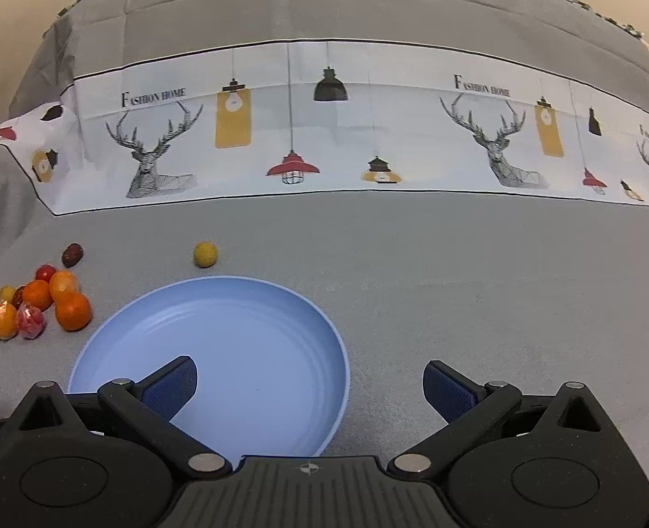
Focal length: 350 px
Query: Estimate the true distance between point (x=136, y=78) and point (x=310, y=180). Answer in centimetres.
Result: 39.9 cm
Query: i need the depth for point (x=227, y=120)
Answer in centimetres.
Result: 55.4 cm
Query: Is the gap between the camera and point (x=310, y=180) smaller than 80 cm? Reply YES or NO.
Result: YES
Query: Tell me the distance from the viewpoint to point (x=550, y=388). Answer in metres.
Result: 0.222 m
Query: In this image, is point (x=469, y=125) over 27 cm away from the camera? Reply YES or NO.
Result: YES
